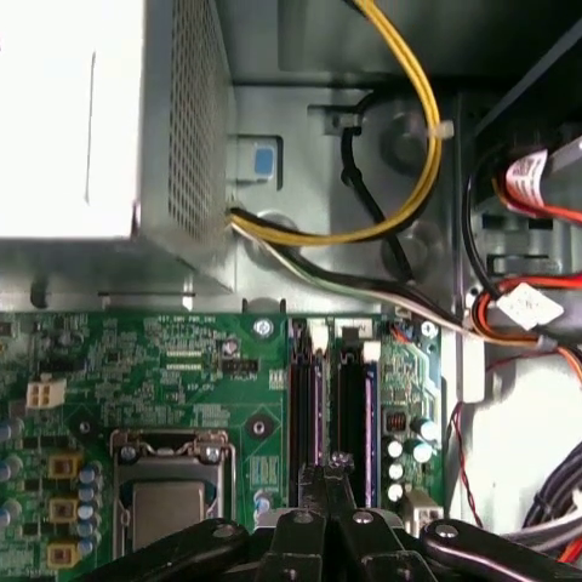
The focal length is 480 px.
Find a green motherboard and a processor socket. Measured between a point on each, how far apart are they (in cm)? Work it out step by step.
Green motherboard: pixel (152, 365), depth ≈ 21.0 cm
Processor socket: pixel (169, 486), depth ≈ 20.1 cm
Gap in the image plane ≈ 5.1 cm
Depth gap = 21.0 - 20.1 = 0.9 cm
Distance = √(gap in the image plane² + depth gap²) = √(5.1² + 0.9²) = 5.2 cm
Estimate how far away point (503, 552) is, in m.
0.090
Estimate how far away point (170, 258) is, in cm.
9.7
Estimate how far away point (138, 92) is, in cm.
7.1
